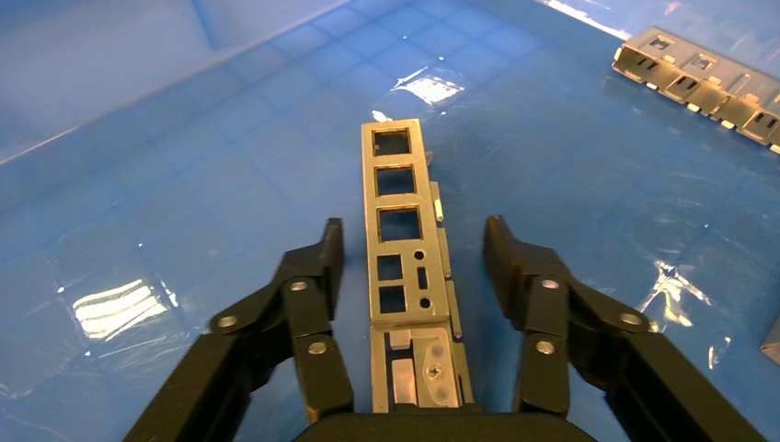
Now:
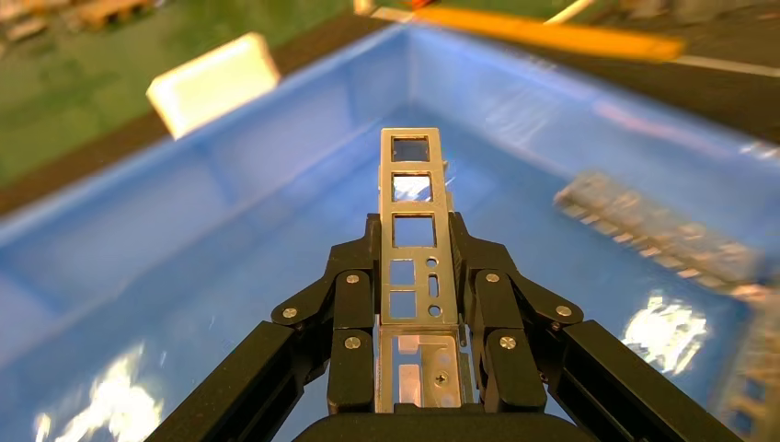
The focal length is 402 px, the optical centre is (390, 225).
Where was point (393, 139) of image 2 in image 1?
moved
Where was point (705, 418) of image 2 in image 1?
on the gripper
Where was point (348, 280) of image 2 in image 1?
on the gripper
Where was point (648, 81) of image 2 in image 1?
out of view
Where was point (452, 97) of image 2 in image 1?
out of view
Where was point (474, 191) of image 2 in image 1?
[511, 47]
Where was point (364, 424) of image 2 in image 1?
on the gripper
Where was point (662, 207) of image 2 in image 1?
[756, 68]
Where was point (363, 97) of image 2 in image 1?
out of view
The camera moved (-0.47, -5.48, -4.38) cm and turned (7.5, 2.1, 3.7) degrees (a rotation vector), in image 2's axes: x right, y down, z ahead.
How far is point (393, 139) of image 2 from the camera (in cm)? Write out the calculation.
In image 1: it moved, so can't triangulate
Depth by eye ≈ 19.4 cm
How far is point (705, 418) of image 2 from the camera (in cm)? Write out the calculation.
In image 1: it moves with the camera, so can't triangulate
Depth by eye ≈ 7.8 cm
